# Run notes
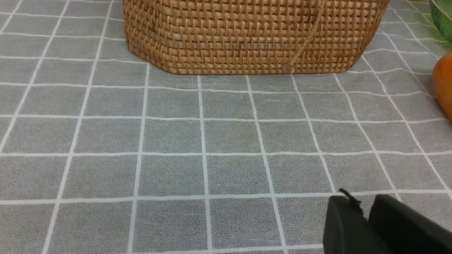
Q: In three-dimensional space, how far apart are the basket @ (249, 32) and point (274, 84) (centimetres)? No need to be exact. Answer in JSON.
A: {"answer_cm": 6}
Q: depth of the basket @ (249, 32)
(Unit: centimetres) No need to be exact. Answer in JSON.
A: {"answer_cm": 32}
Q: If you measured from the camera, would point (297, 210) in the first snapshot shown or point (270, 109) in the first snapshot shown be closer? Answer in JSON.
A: {"answer": "point (297, 210) in the first snapshot shown"}
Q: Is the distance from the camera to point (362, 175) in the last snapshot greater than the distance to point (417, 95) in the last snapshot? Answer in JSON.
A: {"answer": false}
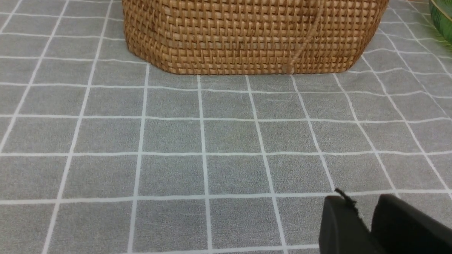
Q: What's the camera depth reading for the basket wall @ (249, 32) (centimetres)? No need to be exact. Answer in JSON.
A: {"answer_cm": 32}
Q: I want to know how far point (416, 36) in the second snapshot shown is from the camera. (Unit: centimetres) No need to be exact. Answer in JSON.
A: {"answer_cm": 47}
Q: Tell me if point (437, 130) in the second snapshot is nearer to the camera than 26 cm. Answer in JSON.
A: {"answer": false}
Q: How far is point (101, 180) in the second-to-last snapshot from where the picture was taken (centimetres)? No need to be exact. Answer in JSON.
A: {"answer_cm": 24}
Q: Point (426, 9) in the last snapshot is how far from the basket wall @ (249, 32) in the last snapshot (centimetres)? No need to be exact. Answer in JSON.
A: {"answer_cm": 39}
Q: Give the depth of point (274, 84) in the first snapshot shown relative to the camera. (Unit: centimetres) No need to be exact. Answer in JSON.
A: {"answer_cm": 35}
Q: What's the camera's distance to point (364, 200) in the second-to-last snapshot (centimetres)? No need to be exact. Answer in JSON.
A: {"answer_cm": 25}
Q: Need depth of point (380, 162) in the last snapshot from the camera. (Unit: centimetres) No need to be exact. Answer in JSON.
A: {"answer_cm": 28}
